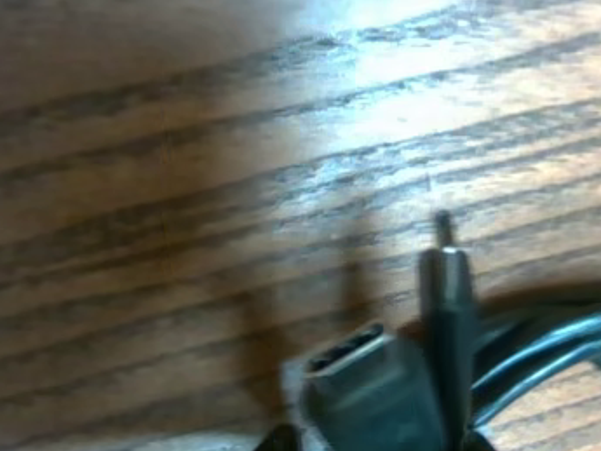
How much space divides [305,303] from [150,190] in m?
0.031

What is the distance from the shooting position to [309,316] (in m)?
0.098

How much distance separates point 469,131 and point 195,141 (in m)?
0.044

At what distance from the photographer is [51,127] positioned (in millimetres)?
86

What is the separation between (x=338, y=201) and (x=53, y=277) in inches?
1.76

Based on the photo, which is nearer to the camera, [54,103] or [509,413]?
[54,103]

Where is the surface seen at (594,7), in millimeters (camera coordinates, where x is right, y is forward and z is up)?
(50, 92, 38)

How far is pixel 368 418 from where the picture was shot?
78 mm

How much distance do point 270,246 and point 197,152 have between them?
0.061 ft

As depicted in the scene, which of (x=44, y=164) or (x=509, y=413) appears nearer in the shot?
(x=44, y=164)

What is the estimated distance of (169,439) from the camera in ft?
0.327

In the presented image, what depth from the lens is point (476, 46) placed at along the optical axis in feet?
0.298

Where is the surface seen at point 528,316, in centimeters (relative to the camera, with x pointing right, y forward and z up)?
(4.4, 10.2, -1.7)

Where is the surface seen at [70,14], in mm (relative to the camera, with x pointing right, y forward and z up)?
(-30, 83, 28)

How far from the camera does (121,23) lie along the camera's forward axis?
0.084 meters

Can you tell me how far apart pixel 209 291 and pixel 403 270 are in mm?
33

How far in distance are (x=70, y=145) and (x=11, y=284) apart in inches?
0.90

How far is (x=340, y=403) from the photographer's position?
77 millimetres

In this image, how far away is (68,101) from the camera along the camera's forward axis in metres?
0.085

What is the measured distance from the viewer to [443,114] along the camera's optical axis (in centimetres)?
9.3
